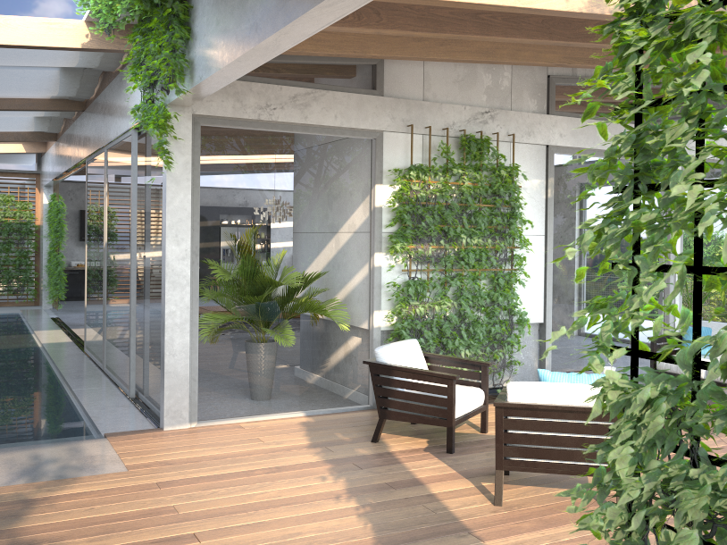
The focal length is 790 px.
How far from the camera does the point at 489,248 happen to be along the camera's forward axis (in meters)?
8.03

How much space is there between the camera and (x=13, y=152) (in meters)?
17.2

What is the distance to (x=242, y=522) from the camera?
180 inches

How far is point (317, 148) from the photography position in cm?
727

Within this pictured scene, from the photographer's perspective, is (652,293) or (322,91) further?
(322,91)

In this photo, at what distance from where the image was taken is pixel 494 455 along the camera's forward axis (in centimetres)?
598

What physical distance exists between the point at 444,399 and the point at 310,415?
172 centimetres

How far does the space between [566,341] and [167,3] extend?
540 cm

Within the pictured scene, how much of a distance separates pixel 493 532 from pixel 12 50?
21.9 feet

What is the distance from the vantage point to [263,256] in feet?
23.3

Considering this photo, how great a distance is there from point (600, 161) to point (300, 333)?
17.8 feet

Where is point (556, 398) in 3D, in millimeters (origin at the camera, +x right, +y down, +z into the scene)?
(1155, 754, 4708)

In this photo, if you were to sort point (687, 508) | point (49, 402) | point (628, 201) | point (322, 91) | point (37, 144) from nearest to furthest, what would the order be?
1. point (687, 508)
2. point (628, 201)
3. point (322, 91)
4. point (49, 402)
5. point (37, 144)

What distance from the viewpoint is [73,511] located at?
15.6 feet

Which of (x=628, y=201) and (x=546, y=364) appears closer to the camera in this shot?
(x=628, y=201)

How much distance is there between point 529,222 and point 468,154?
99cm

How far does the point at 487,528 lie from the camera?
4.47 meters

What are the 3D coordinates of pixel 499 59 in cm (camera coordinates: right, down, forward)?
(130, -203, 744)

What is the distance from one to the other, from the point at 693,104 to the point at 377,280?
583cm

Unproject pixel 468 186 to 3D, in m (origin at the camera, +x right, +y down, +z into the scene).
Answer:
(1.04, -0.85, 7.77)

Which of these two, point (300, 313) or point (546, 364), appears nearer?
point (300, 313)

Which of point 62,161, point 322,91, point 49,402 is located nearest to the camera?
point 322,91

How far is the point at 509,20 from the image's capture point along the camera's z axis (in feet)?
21.1
